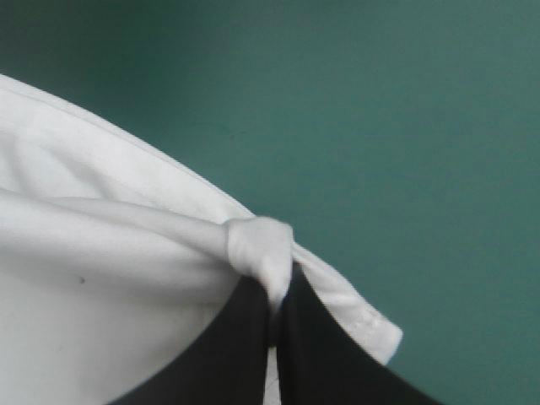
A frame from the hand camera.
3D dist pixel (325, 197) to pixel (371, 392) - 16.9 cm.
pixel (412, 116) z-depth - 24.0 cm.
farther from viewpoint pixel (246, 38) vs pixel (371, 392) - Pixel (246, 38).
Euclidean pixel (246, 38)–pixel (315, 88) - 4.9 cm.
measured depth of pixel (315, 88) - 24.0 cm.
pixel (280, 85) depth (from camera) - 24.0 cm.
